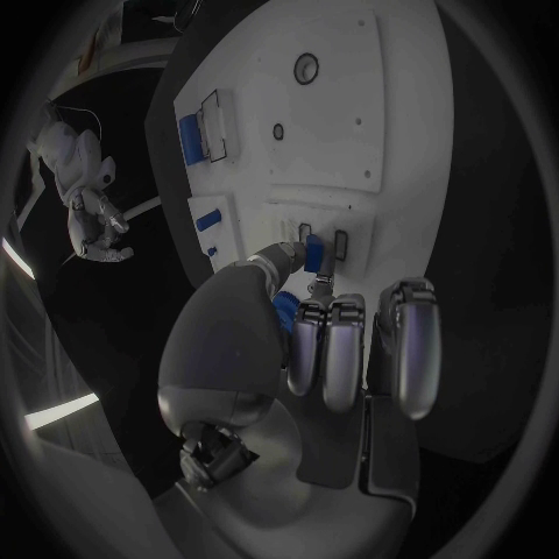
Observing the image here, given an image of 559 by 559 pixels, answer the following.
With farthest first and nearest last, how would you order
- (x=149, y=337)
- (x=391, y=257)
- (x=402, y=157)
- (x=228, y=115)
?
1. (x=149, y=337)
2. (x=228, y=115)
3. (x=391, y=257)
4. (x=402, y=157)

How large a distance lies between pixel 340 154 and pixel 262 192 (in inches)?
3.95

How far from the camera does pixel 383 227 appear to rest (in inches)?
4.41

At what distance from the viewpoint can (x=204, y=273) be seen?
0.449 meters

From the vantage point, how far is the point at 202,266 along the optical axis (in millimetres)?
437

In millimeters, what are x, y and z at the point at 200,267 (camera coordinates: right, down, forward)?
(-246, -34, 447)

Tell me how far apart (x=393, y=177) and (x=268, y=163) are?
0.374ft

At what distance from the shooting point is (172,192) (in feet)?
1.211

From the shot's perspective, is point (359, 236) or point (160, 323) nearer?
point (359, 236)

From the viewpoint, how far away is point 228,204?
0.681ft

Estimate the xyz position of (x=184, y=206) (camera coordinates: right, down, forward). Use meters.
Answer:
(-0.254, -0.157, 0.352)

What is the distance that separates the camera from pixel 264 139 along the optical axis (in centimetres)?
13.2

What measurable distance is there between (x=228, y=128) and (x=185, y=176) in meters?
0.215

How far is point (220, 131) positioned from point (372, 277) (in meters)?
0.209

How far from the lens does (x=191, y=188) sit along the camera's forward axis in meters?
0.274

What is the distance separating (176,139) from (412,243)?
43.3 centimetres

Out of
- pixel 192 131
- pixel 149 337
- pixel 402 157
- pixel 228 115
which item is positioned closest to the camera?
pixel 402 157

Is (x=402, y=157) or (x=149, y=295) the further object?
(x=149, y=295)

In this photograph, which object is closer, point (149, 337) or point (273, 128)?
point (273, 128)

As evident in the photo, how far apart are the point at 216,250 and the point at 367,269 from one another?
25.4 centimetres

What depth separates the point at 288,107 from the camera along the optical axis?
0.104 metres

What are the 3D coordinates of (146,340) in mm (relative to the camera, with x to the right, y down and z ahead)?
(-939, 329, 833)

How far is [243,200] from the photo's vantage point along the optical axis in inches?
7.84
